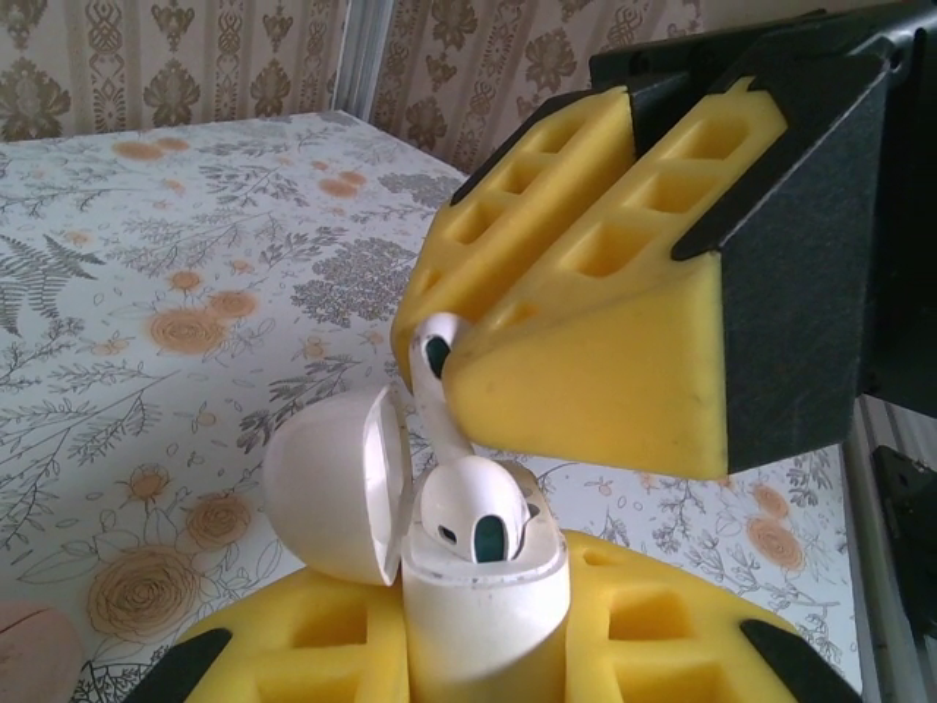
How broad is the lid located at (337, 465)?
2 cm.

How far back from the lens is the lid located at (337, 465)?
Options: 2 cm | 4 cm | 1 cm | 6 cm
6 cm

